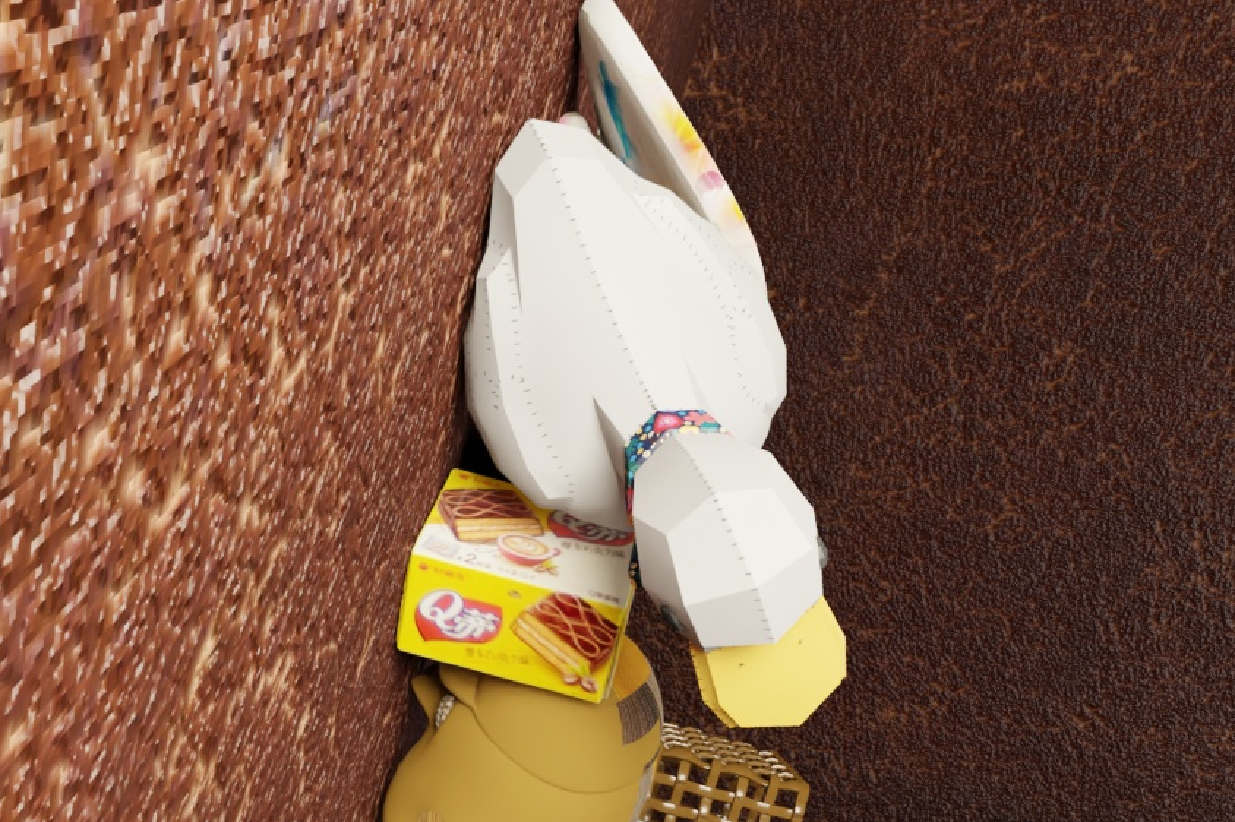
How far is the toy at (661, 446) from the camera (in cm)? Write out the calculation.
Edges: (485, 247), (845, 657)
Actual span ≈ 23.4 cm
Apparent span = √((845 - 485)² + (657 - 247)²) = 546 px
Focal length ≈ 1340 px
Depth = focal length × actual span / apparent span = 1340 × 23.4 / 546 = 57.4 cm
